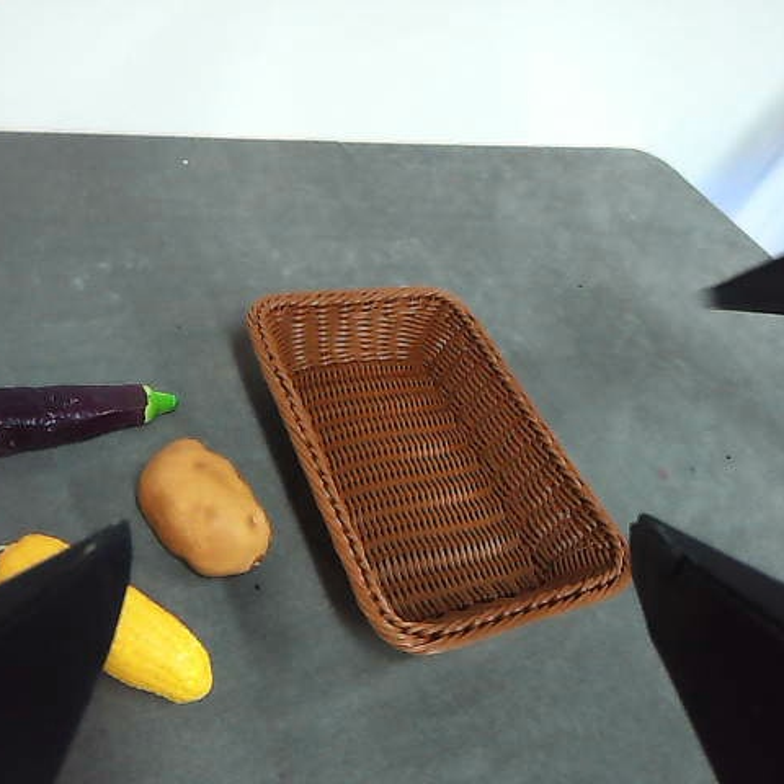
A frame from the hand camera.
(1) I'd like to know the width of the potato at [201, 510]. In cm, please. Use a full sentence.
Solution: The true width of the potato at [201, 510] is 6.0 centimetres.
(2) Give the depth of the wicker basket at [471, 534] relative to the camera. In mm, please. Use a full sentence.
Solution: From the viewpoint of this photo, the wicker basket at [471, 534] is 539 millimetres away.
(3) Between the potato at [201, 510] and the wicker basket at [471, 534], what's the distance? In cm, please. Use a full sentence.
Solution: A straight line from the potato at [201, 510] to the wicker basket at [471, 534] would be 20.3 centimetres long.
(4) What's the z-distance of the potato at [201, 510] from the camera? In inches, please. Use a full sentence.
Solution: Seen from the camera, the potato at [201, 510] lies at a depth of 17.1 inches.
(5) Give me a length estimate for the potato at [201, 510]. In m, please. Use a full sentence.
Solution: The longest visible dimension of the potato at [201, 510] is 0.090 metres.
